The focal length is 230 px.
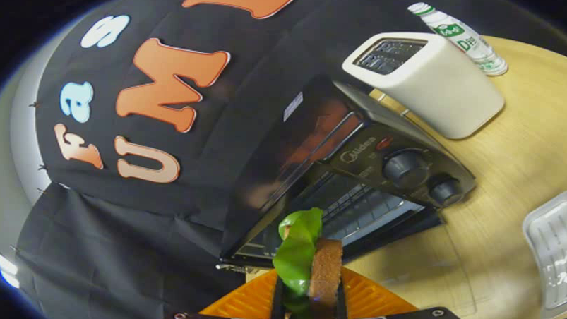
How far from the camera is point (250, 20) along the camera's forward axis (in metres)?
0.508

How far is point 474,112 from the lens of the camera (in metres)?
0.197

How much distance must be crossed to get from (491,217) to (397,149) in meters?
0.147

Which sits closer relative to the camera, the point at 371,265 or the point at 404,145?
the point at 404,145

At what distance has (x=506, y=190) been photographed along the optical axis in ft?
0.486

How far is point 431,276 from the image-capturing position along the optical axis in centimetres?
18.0

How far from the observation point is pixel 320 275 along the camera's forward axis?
0.103 metres

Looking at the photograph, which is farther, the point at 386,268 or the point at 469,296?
the point at 386,268

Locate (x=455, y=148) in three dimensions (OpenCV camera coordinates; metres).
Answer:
(0.216, -0.025, 0.237)

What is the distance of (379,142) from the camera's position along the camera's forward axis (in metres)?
0.134

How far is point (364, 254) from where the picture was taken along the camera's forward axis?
288 mm

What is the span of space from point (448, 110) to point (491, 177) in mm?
99

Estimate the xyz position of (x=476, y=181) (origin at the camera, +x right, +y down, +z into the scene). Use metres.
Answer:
(0.211, 0.019, 0.189)

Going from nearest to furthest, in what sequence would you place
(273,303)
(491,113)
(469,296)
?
(273,303) < (469,296) < (491,113)

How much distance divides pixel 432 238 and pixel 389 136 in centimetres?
17.4

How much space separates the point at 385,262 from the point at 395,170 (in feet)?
0.632

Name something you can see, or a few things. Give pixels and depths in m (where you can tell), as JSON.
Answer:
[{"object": "sandwich", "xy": [313, 266], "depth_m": 0.110}, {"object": "white slot toaster", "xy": [426, 83]}, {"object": "black toaster oven", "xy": [344, 167]}, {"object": "pale wooden bench", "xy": [557, 133]}, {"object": "clear ribbed plastic tray", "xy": [564, 252]}, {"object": "orange ridged plate", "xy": [246, 298], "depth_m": 0.093}]

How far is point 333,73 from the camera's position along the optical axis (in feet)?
1.973
